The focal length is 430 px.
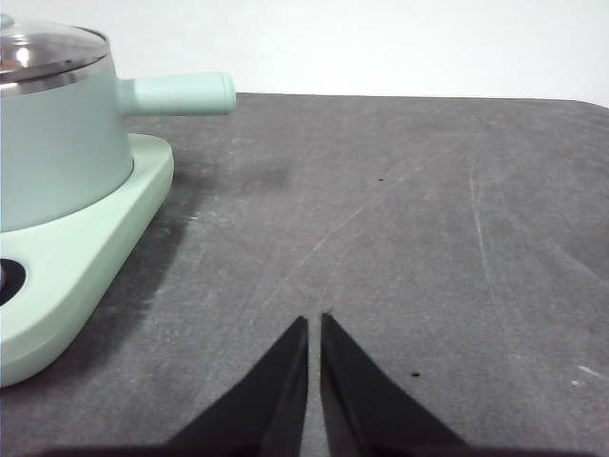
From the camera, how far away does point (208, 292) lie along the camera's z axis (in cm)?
30.2

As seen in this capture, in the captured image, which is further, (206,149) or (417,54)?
(417,54)

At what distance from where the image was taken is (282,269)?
0.326m

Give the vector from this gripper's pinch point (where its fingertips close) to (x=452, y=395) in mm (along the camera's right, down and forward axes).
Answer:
(77, 64, 116)

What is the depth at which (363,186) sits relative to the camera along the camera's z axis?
440 millimetres

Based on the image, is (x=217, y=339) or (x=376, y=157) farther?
(x=376, y=157)

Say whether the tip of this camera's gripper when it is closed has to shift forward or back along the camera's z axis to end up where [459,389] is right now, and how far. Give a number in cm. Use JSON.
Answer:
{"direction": "forward", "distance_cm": 11.9}

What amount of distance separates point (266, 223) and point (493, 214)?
209 mm

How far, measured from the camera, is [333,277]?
1.048 feet

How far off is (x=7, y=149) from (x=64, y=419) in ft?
0.497

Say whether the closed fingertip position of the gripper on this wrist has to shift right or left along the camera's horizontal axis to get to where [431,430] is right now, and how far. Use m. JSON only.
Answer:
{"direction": "right", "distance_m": 0.018}

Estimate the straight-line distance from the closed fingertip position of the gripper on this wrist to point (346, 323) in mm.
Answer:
164

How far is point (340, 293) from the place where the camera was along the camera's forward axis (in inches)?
12.00

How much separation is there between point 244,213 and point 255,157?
0.391 feet

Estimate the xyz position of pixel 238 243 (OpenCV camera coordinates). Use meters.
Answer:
(-0.061, 0.013, 0.352)

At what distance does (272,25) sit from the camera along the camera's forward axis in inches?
25.12

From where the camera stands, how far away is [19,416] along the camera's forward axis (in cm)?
22.2

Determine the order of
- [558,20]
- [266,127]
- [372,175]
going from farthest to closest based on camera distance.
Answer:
[558,20]
[266,127]
[372,175]

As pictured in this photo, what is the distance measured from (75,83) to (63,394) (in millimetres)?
179

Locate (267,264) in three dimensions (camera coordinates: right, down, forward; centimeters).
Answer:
(-3.4, 2.9, 33.1)

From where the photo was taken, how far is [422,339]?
0.891ft

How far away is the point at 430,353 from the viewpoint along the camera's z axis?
26.3 centimetres

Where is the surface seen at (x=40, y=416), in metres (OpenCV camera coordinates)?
(-0.141, 0.098, 0.223)

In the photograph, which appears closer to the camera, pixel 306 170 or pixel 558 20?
pixel 306 170

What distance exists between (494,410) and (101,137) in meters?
0.291

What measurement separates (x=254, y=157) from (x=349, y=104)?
0.771 ft

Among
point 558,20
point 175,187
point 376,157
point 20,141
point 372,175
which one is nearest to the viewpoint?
point 20,141
